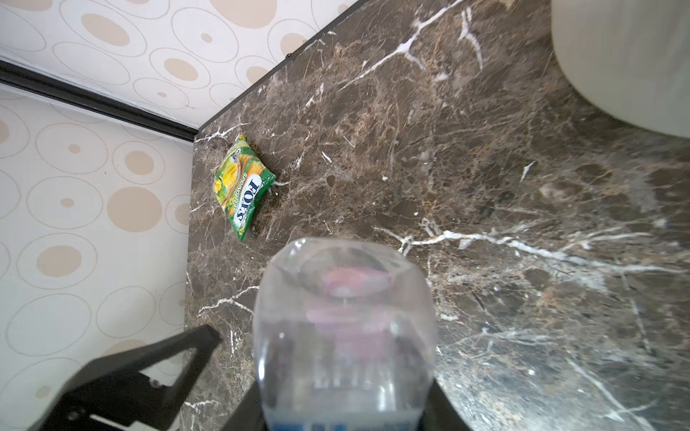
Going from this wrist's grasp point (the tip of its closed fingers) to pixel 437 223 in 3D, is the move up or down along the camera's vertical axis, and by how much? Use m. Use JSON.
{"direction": "up", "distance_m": 0.040}

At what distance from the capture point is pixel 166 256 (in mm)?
629

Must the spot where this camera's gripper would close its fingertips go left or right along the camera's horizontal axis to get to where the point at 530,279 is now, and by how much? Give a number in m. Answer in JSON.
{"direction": "right", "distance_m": 0.154}

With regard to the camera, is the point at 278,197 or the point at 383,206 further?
the point at 278,197

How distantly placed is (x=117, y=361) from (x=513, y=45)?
1.255 ft

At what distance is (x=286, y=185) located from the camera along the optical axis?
40.1 cm

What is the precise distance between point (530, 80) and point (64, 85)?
813 mm

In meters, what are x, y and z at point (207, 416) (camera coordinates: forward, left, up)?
(0.478, 0.272, -0.378)

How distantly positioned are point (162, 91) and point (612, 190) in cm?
75.8

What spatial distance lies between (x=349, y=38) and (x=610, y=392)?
0.434m

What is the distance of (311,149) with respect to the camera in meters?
0.373

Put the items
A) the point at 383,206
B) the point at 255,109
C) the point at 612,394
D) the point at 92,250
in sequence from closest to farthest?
the point at 612,394 < the point at 383,206 < the point at 255,109 < the point at 92,250

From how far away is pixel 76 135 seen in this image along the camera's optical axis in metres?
0.529

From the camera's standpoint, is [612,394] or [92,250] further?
[92,250]

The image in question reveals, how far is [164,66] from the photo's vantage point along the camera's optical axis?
1.589ft

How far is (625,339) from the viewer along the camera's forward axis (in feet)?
0.541

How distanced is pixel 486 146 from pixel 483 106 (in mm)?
37

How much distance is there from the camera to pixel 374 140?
0.304 metres

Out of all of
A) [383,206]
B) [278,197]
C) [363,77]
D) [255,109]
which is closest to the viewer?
[383,206]

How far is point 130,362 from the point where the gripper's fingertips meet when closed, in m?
0.146

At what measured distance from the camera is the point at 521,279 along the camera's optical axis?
7.96 inches

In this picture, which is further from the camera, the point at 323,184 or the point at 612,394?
the point at 323,184

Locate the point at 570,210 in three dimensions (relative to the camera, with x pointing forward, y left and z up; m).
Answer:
(0.189, -0.176, 0.002)

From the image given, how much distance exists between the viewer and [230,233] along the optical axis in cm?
49.4

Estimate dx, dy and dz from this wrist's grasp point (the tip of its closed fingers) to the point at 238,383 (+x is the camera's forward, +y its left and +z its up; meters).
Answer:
(0.332, 0.187, -0.232)

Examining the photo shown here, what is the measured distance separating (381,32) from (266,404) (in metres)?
0.374

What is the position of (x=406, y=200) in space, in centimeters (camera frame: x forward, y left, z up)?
(27.1, -7.0, 1.3)
